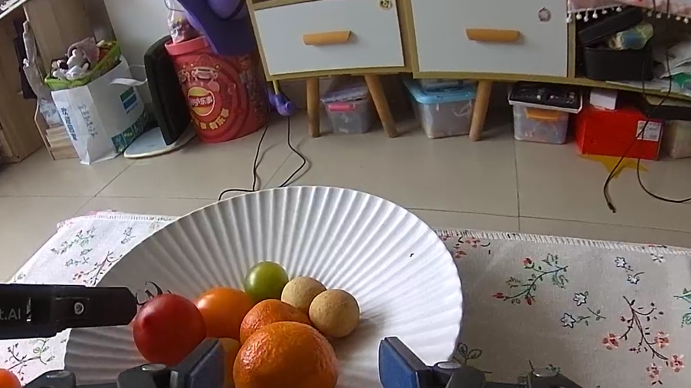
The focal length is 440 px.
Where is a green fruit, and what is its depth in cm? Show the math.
Pixel: (267, 279)
Edges: (243, 285), (287, 277)
Apparent size = √((287 - 243)² + (285 - 277)²) = 45 px
Actual size ≈ 2.5 cm
Depth = focal length · actual size / apparent size = 440 · 2.5 / 45 = 24.4 cm
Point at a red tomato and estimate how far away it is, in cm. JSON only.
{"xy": [169, 327], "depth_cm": 19.6}
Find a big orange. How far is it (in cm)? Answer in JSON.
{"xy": [286, 366], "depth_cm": 15.5}
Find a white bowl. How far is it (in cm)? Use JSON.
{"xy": [358, 242], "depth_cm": 24.7}
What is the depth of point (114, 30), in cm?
141.3
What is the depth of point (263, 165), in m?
1.094
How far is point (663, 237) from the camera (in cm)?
61.2
